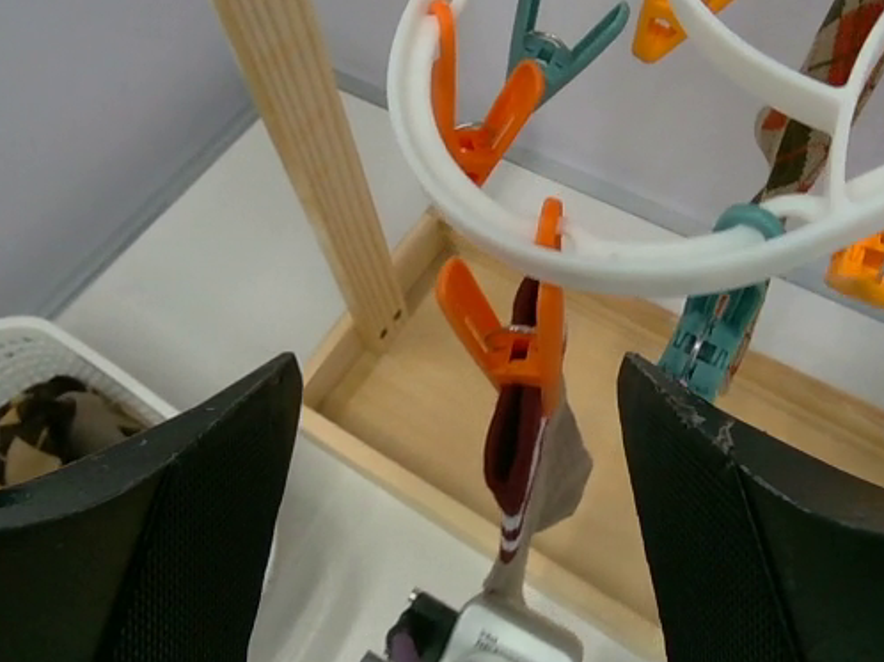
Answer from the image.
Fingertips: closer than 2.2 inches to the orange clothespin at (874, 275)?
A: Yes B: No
B: No
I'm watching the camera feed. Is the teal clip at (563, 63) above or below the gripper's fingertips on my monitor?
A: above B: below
A: above
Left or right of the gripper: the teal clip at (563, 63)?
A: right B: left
A: right
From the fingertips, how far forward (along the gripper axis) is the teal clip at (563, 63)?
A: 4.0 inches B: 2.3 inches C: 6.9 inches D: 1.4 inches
A: 4.0 inches
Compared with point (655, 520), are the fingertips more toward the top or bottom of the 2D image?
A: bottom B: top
B: top
